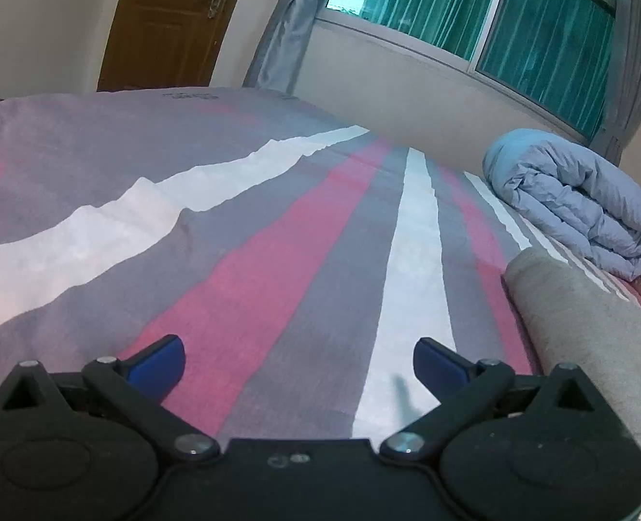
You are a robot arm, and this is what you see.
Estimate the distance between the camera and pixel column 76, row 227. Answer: 179 mm
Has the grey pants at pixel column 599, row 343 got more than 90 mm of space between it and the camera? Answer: yes
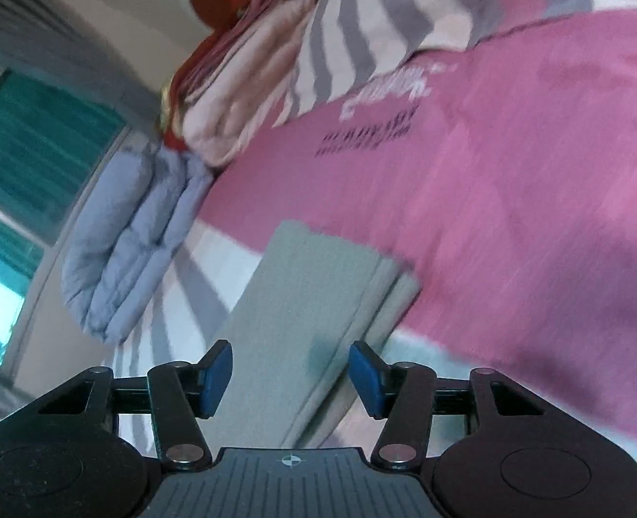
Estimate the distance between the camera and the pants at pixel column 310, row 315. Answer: 233 mm
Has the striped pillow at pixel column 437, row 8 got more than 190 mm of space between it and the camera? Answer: yes
